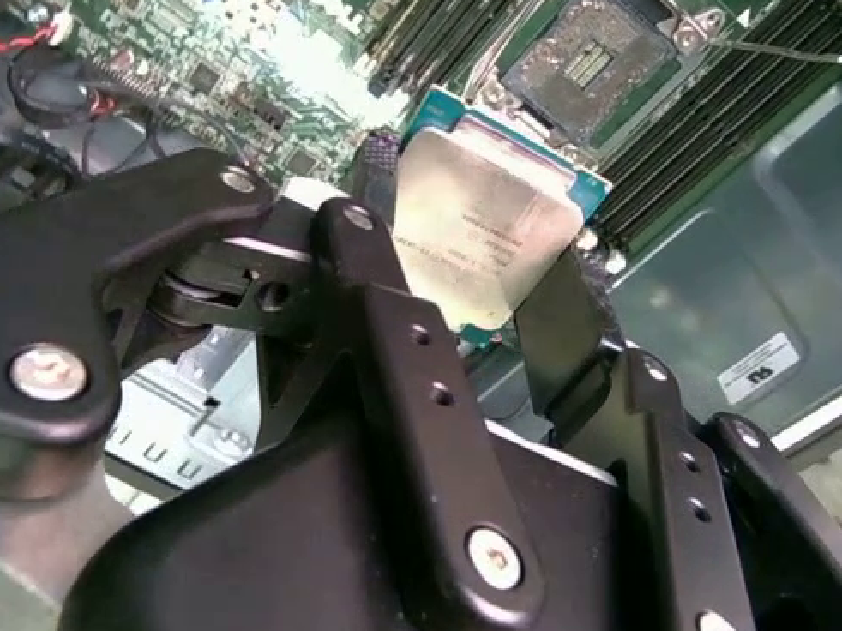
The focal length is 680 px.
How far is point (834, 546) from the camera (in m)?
0.092
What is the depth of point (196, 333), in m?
0.101
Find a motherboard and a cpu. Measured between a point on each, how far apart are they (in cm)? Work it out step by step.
Motherboard: pixel (242, 36), depth ≈ 30.1 cm
Cpu: pixel (489, 225), depth ≈ 14.6 cm
Offset in the image plane ≈ 13.4 cm
Depth offset = 30.1 - 14.6 = 15.5 cm
Total distance = sqrt(offset in the image plane^2 + depth offset^2) = sqrt(13.4^2 + 15.5^2) = 20.5 cm
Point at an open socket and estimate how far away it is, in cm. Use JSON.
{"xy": [601, 36], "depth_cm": 29.1}
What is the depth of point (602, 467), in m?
0.102
